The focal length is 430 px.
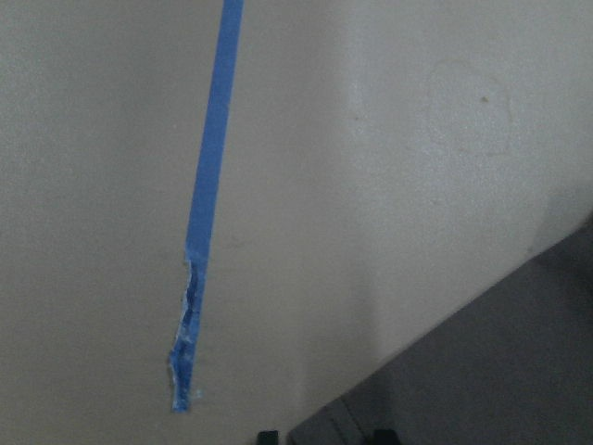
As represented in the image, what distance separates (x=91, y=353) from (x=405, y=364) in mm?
119

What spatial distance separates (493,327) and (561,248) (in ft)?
0.150

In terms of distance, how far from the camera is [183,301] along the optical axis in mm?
168

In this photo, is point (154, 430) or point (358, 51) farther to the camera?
point (358, 51)

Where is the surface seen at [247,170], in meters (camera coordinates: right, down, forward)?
(-0.021, -0.024, 0.186)

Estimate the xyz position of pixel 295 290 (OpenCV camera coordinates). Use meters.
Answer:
(-0.001, 0.026, 0.171)

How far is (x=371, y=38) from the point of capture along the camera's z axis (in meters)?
0.207

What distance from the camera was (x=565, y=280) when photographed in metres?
0.175

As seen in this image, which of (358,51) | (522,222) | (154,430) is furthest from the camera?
(358,51)

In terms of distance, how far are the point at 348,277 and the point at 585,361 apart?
0.318 ft

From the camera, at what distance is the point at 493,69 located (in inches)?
8.06

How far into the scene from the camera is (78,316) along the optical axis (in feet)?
0.544

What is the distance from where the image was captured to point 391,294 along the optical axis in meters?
0.172

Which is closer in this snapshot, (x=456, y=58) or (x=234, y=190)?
(x=234, y=190)

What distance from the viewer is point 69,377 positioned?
6.27 inches

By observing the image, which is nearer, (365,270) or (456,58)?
(365,270)

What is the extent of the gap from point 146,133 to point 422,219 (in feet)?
0.409

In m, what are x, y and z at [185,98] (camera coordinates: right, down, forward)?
(-0.050, -0.057, 0.195)

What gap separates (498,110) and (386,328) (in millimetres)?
113

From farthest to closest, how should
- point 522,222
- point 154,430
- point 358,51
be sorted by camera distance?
point 358,51 → point 522,222 → point 154,430

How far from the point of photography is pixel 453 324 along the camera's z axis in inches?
6.68

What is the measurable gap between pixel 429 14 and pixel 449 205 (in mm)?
100

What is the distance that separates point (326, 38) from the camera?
207 mm
